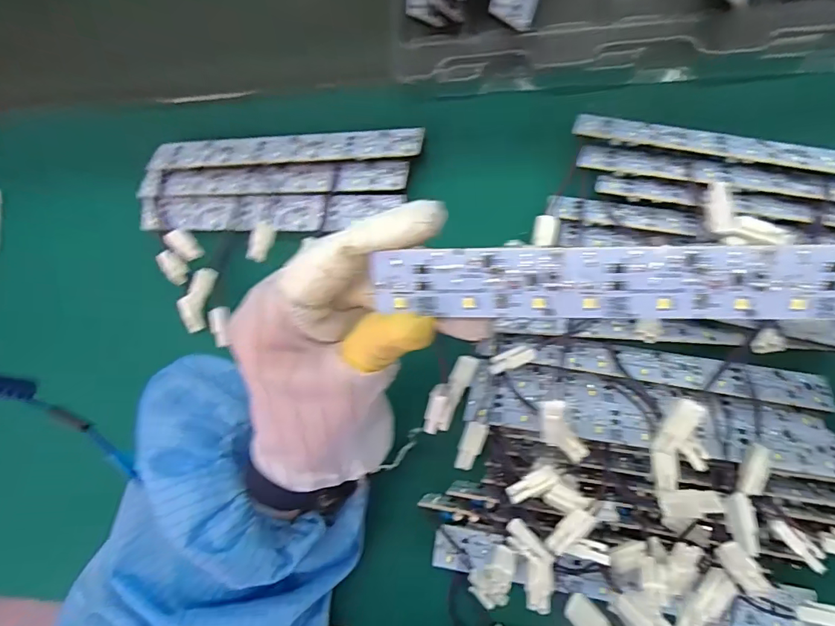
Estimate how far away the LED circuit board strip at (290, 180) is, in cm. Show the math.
Endpoints: (141, 182), (409, 175)
True size ≈ 18.1 cm
Apparent size = √((409 - 141)² + (182 - 175)²) = 268 px
Focal length ≈ 480 px
Distance from the camera = focal length × true size / apparent size = 480 × 18.1 / 268 = 32.4 cm
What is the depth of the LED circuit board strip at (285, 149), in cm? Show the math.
Endpoints: (150, 158), (423, 142)
True size ≈ 18.1 cm
Apparent size = √((423 - 150)² + (158 - 142)²) = 273 px
Distance from the camera = focal length × true size / apparent size = 480 × 18.1 / 273 = 31.8 cm
